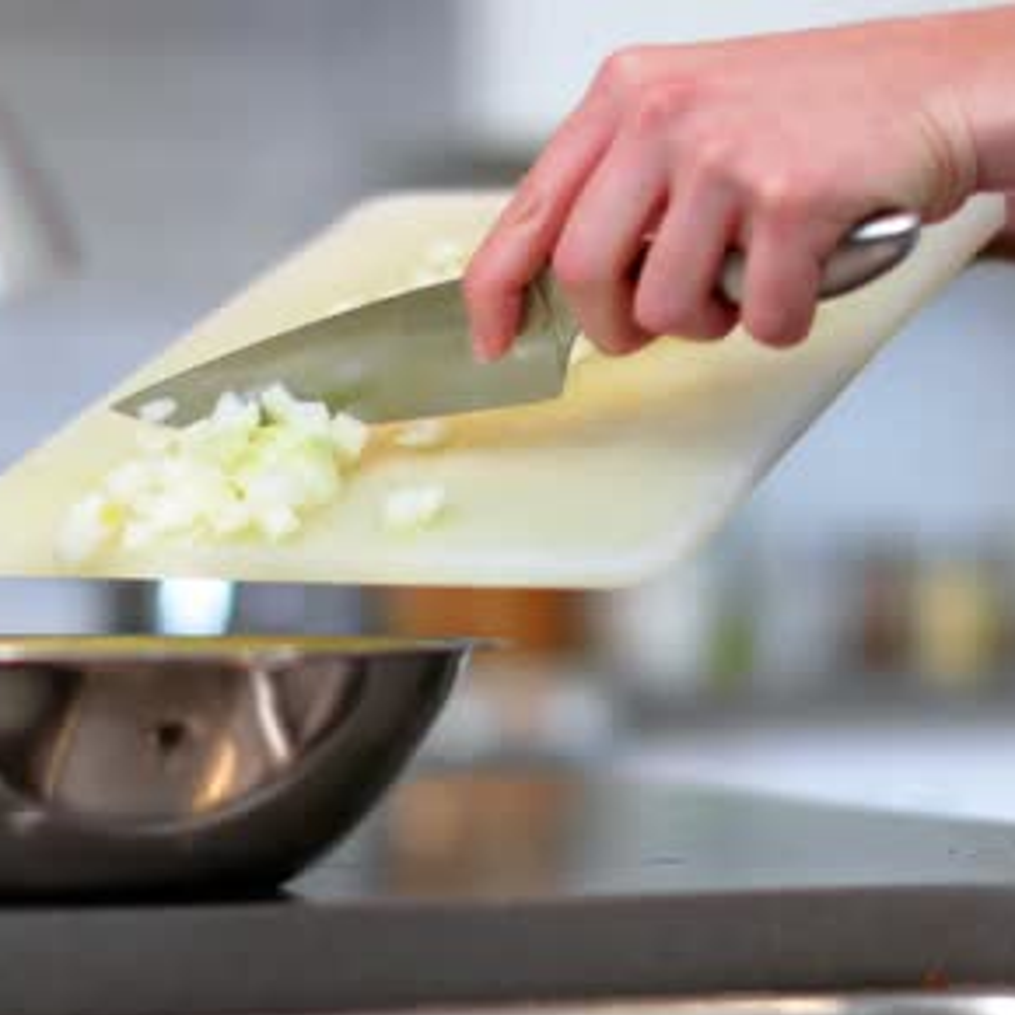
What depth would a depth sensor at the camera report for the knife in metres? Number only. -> 1.62
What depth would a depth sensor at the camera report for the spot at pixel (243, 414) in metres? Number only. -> 1.59
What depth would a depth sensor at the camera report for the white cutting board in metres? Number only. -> 1.60
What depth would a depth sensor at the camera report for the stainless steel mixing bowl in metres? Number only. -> 1.36
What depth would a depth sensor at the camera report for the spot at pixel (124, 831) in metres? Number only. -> 1.37
